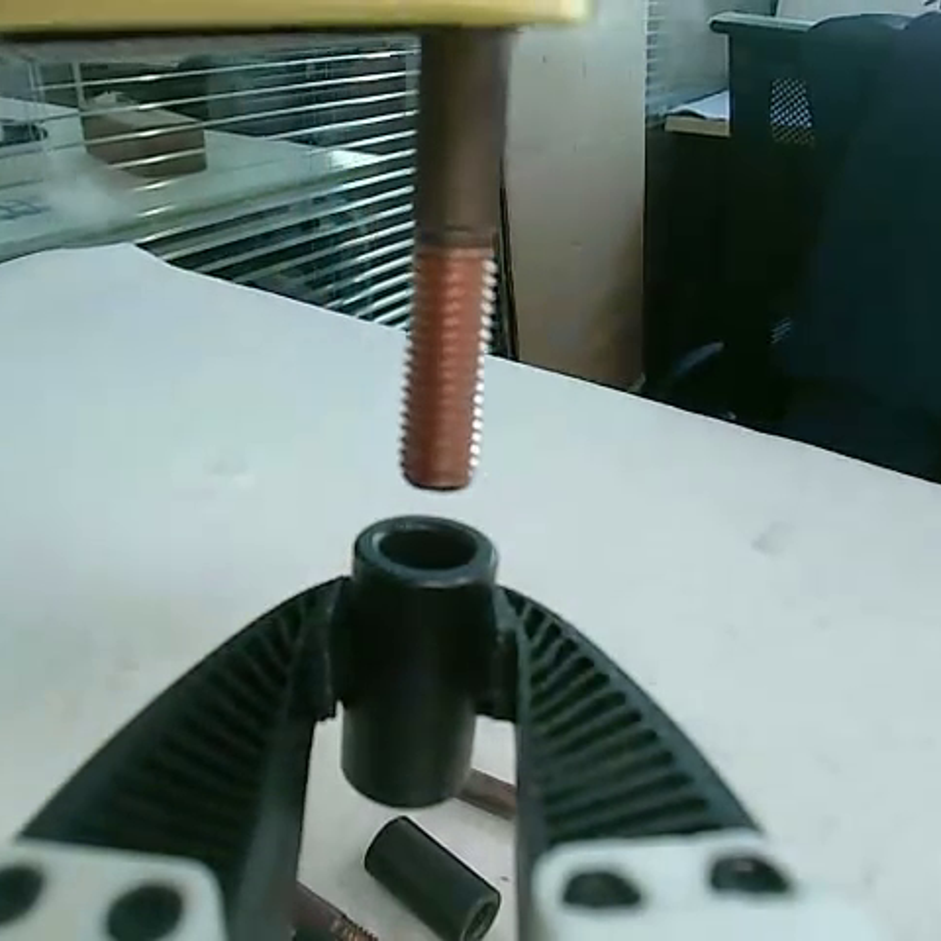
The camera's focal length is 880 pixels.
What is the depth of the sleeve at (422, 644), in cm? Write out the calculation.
Physical span ~ 4.3 cm
Edges: (408, 809), (433, 518)
Span in the image = sqrt((433 - 408)**2 + (809 - 518)**2) = 292 px
Distance = focal length * physical span / span in the image = 880 * 4.3 / 292 = 13.0 cm
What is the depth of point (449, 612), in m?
0.12
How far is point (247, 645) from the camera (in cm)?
11.4
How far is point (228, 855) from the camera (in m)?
0.08
